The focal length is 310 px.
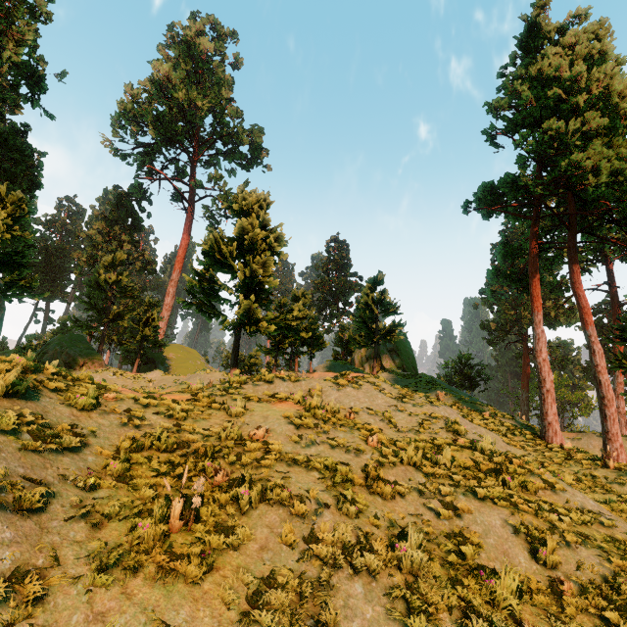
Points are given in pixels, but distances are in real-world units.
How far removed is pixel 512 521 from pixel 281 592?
5.10 m

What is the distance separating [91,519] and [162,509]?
845 mm

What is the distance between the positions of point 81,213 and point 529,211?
8369 centimetres

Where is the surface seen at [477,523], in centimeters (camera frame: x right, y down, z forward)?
(325, 416, 621)

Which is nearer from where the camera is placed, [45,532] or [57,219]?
[45,532]

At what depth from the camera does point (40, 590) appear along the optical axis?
3.09 metres

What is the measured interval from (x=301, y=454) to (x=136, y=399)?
4.33 metres

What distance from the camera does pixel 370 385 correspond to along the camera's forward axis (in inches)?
555

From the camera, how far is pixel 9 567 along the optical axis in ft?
10.6

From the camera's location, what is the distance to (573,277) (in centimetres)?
1606

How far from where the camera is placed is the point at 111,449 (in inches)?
232

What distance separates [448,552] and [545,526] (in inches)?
103

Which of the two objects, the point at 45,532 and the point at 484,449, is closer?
the point at 45,532

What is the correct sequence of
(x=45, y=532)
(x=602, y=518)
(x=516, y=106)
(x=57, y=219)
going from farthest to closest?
1. (x=57, y=219)
2. (x=516, y=106)
3. (x=602, y=518)
4. (x=45, y=532)

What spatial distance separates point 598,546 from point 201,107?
1897 inches

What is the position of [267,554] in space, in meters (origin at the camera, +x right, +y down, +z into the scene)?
(-0.64, 3.40, 4.41)

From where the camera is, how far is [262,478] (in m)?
5.93

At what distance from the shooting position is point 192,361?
4153 cm

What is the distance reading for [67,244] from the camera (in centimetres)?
6756

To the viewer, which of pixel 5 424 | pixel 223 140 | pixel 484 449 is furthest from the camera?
pixel 223 140

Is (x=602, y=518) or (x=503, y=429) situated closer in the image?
(x=602, y=518)

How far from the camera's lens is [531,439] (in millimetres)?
13977

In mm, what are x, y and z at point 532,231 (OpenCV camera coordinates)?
(11917, -4452, 17062)
